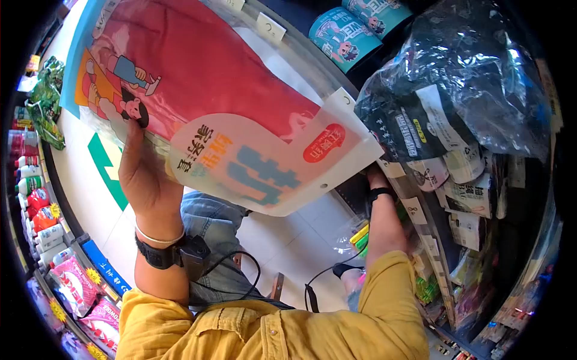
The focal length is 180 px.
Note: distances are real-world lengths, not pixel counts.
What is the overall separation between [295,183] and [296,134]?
0.059 m

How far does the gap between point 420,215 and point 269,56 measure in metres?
0.380

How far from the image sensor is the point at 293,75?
0.514ft

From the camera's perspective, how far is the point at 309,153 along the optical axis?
0.173 metres

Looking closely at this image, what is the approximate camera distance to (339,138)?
17.0 centimetres

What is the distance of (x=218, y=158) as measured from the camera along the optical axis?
5.93 inches

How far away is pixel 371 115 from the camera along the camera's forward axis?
19.2cm

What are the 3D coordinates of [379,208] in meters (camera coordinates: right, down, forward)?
(0.214, 0.084, 0.386)

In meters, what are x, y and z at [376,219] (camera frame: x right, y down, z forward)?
(0.201, 0.109, 0.375)

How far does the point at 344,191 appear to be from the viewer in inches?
21.25

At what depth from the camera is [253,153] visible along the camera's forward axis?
15.7 centimetres

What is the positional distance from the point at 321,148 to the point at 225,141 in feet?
0.289

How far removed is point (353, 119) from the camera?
0.162 m

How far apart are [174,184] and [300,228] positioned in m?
0.597

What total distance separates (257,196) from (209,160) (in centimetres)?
7.1

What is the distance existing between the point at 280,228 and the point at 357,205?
12.15 inches

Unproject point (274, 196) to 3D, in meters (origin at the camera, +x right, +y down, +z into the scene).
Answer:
(-0.015, 0.027, 0.206)

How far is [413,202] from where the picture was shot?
0.967ft
